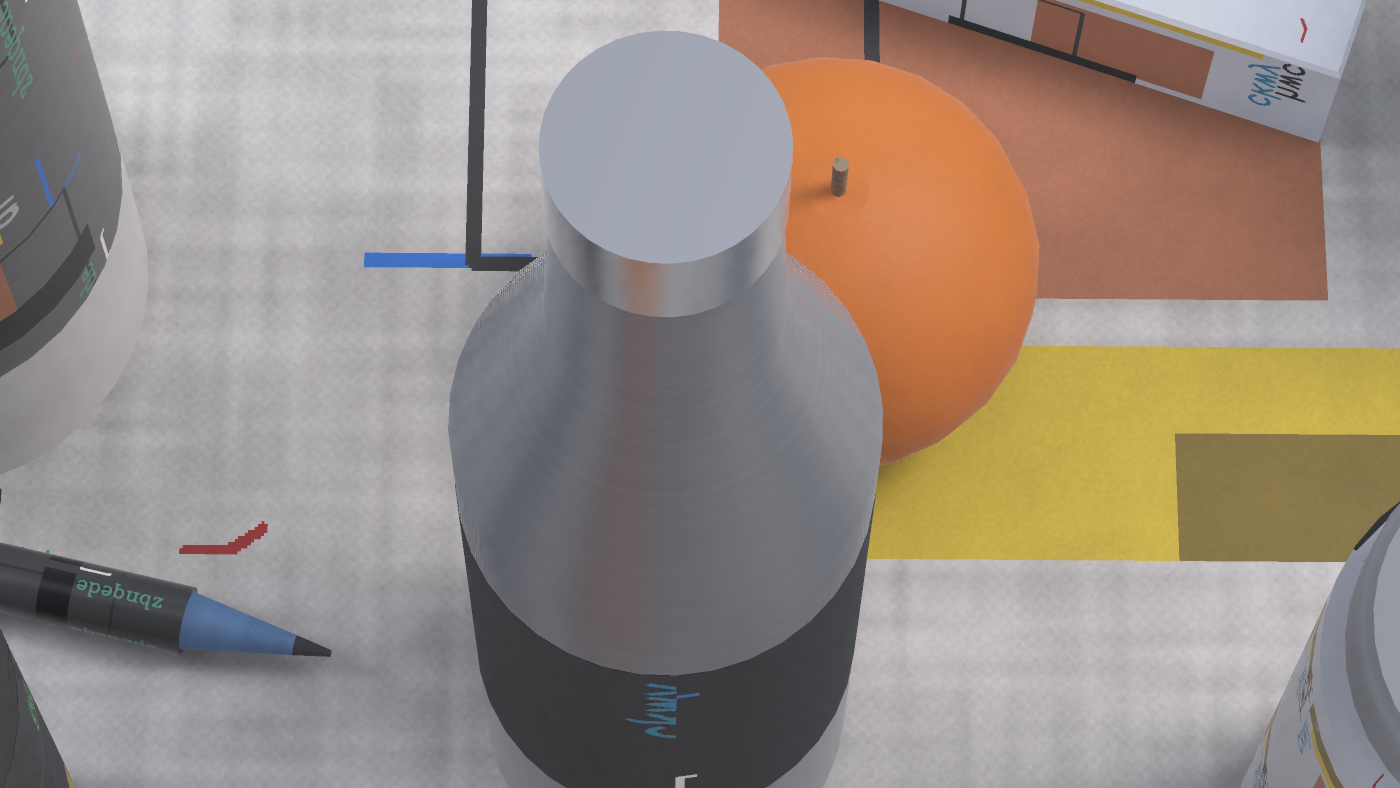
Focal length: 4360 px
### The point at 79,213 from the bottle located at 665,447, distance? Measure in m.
0.162 m

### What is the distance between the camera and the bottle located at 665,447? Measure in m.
0.561 m

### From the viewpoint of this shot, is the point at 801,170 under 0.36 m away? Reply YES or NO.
NO

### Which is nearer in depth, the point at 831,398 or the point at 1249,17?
the point at 831,398

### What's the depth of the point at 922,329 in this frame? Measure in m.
0.695 m

